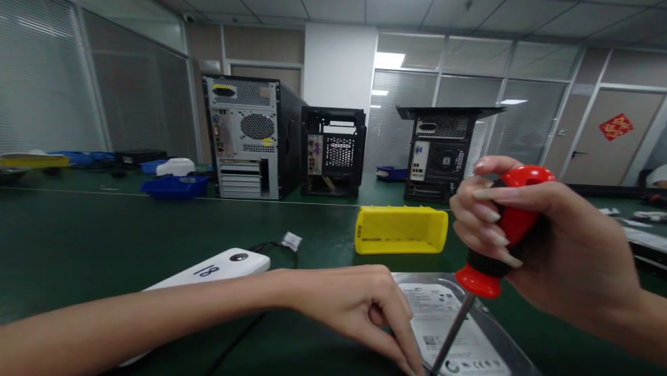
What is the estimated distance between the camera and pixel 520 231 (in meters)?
0.106

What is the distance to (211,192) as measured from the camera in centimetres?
70.1

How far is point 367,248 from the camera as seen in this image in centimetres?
36.0

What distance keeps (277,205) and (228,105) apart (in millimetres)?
380

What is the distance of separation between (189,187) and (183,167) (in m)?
0.378

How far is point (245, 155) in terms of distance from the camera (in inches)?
24.99

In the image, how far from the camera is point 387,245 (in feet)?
1.212

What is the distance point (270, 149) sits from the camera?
0.622 m

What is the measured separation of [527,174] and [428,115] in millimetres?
578

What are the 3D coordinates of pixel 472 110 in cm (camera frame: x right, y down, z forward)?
(39.1, -28.9, 55.1)

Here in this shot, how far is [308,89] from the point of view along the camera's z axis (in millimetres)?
3015

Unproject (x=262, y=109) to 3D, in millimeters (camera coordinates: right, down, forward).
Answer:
(-178, -269, 579)

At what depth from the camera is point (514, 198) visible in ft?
0.315

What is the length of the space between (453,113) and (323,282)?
643mm

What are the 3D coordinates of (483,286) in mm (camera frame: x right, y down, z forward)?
(90, 79, 124)

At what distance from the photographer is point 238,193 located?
0.683m
